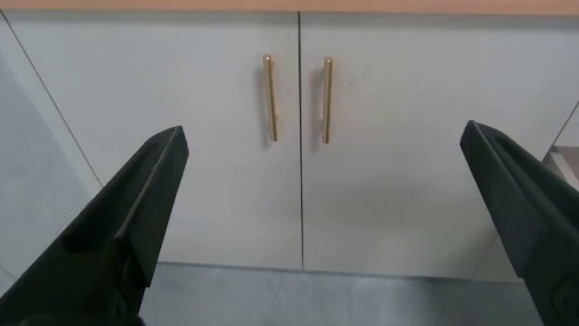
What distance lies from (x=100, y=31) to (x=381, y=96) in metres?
0.389

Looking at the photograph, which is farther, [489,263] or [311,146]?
[489,263]

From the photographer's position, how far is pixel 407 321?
35.58 inches

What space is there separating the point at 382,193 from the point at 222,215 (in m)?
0.319

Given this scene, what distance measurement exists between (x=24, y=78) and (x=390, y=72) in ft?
1.759

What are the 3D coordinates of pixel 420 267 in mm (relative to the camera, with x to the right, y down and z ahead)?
(297, 237, 850)

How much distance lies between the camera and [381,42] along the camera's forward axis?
468 mm

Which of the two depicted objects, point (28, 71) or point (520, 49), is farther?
point (28, 71)

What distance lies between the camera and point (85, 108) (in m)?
0.590

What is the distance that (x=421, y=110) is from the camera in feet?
1.766

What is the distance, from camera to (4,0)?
465mm

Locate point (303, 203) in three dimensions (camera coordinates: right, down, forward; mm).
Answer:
(26, 76, 716)

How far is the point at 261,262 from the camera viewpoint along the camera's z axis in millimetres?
887

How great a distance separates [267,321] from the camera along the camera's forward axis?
91.7 cm

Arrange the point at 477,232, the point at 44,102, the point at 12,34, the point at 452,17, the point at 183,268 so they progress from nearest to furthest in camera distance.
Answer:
the point at 452,17 → the point at 12,34 → the point at 44,102 → the point at 477,232 → the point at 183,268

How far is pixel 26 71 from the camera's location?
0.552 m

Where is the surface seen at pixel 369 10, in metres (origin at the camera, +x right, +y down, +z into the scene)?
(0.092, -0.176, 0.427)

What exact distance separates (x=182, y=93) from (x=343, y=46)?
0.801 feet

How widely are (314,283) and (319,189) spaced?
0.394 metres

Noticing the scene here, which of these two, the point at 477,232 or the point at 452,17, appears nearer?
the point at 452,17

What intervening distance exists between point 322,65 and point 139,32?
0.243m

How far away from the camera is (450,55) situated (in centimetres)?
47.1

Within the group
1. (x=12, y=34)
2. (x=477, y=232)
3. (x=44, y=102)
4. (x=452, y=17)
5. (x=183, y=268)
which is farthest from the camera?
(x=183, y=268)
